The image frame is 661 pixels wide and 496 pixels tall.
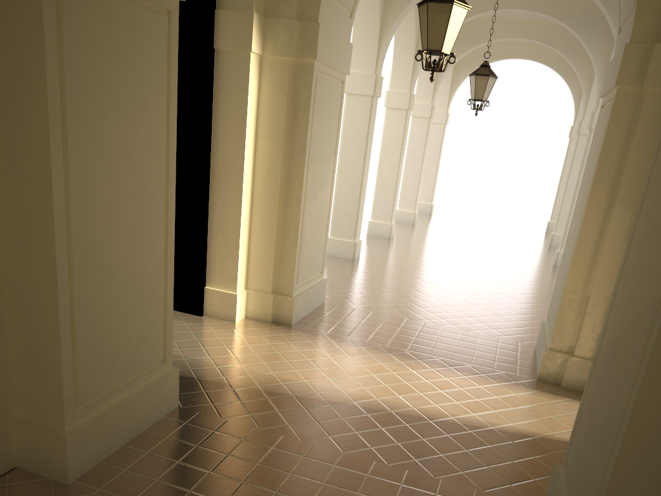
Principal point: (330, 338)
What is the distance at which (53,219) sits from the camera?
12.1 ft

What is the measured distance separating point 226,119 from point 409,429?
4.66 m

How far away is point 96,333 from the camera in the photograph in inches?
170

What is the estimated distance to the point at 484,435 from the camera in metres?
5.82

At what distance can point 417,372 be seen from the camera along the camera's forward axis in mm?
7221

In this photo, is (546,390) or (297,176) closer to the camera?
(546,390)

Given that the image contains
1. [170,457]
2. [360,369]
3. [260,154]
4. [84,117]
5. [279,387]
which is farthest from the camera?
[260,154]

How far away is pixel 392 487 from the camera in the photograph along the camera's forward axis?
4.77 metres

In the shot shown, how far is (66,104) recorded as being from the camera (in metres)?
3.59

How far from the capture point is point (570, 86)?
817 inches

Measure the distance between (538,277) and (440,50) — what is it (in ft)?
31.5

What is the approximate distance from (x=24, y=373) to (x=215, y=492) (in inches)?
65.9

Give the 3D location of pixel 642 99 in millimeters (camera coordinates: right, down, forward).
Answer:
(3443, -2629, 6237)

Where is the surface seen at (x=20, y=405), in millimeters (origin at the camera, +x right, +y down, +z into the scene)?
(-2351, 509, 4294)

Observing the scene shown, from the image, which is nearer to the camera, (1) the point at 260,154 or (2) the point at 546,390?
(2) the point at 546,390

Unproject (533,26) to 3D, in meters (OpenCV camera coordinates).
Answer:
(6.22, -9.54, 17.33)

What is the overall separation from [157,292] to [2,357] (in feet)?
4.39

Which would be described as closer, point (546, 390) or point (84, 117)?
point (84, 117)

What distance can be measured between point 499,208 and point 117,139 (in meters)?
28.1

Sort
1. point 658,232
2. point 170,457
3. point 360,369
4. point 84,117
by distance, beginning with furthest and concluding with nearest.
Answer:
point 360,369 → point 170,457 → point 84,117 → point 658,232

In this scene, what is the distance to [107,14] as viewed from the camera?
3756 mm

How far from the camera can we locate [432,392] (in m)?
6.69

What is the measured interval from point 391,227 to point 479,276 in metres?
4.23
